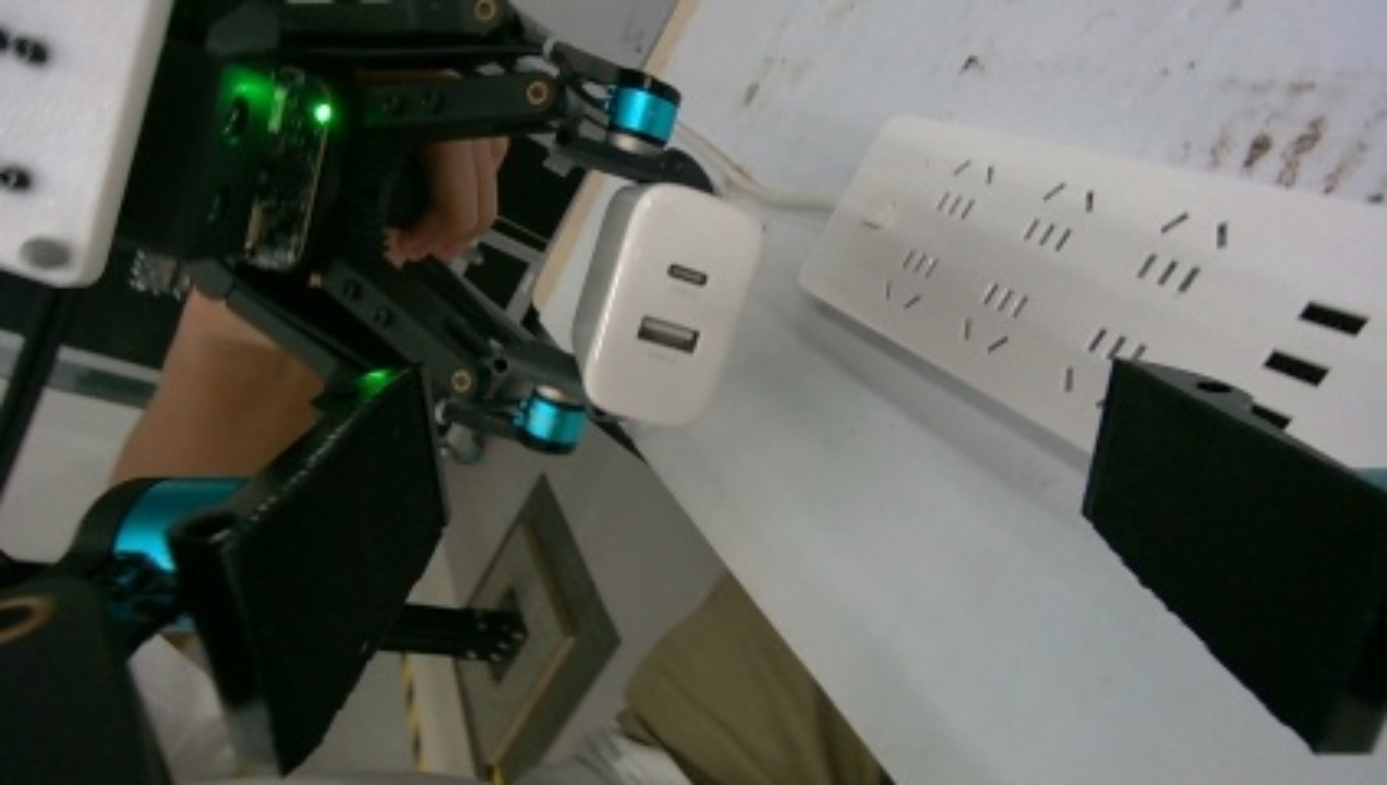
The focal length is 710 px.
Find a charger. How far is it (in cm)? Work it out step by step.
Pixel: (662, 302)
Edge pixels: (623, 415), (697, 192)
Size in pixels = √((697 − 623)² + (415 − 192)²) = 235 px
Physical size ≈ 4.8 cm
Depth = focal length × physical size ÷ size in pixels = 710 × 4.8 ÷ 235 = 14.5 cm
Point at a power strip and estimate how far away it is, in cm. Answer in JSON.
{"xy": [1110, 279], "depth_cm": 21.6}
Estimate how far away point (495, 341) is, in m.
0.195
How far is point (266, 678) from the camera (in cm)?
6.2
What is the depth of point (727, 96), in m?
0.480
